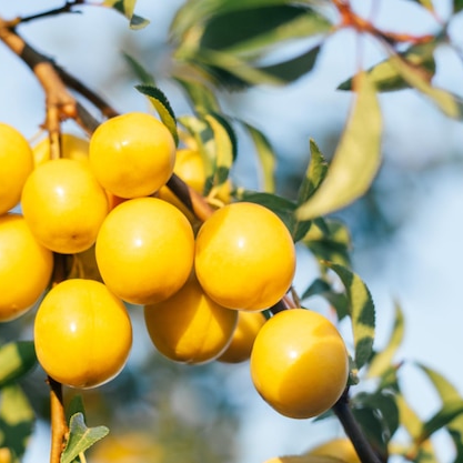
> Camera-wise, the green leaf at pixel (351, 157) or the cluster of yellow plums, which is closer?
The green leaf.
